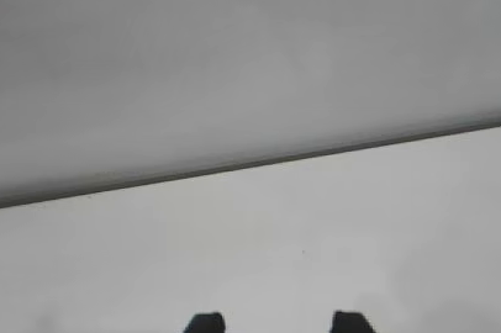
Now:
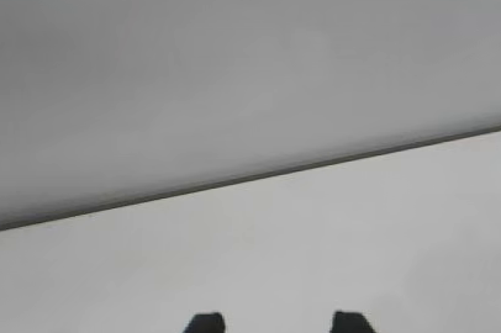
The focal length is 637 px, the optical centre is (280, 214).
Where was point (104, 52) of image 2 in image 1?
[102, 23]
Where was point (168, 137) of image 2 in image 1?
[167, 118]
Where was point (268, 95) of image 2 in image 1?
[272, 76]
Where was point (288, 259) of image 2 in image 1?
[288, 248]
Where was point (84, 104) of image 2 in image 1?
[80, 79]
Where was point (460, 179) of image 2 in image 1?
[467, 169]
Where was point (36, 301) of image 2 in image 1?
[25, 286]
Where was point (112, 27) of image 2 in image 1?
out of view
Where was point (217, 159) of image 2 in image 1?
[217, 143]
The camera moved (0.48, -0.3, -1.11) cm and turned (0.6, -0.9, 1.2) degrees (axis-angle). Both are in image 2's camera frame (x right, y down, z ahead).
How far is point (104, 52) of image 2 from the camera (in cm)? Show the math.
Match in image 1: (102, 23)
Lens distortion: small
With the camera's turn undone = (102, 23) rotated by (-0.6, 0.9, -1.2) degrees = (109, 35)
Shift in y = 35 - 52 = -17 px
Pixels from centre = 35 - 214 = -179 px
Depth = (focal length × move down - pixels from centre × move ahead) / shift = (637 × (-0.3) - (-179) × (-1.11)) / (-17) = (-191.1 - 198.69) / (-17) = -389.79 / (-17) = 22.9 cm
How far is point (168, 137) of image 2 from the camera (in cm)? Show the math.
Match in image 1: (167, 118)
Lens distortion: small
With the camera's turn undone = (167, 118) rotated by (-0.6, 0.9, -1.2) degrees = (176, 127)
Shift in y = 127 - 137 = -10 px
Pixels from centre = 127 - 214 = -87 px
Depth = (focal length × move down - pixels from centre × move ahead) / shift = (637 × (-0.3) - (-87) × (-1.11)) / (-10) = (-191.1 - 96.57) / (-10) = -287.67 / (-10) = 28.8 cm
